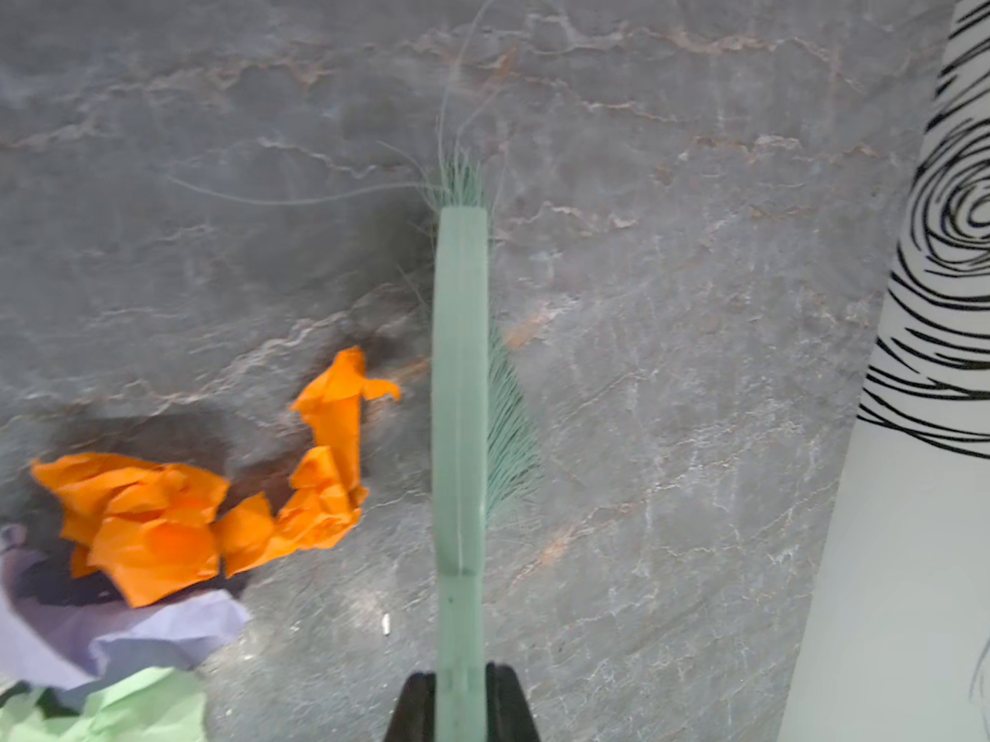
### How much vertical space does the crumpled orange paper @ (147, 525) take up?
around 0.9 in

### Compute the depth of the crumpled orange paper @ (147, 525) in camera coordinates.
around 5.2 in

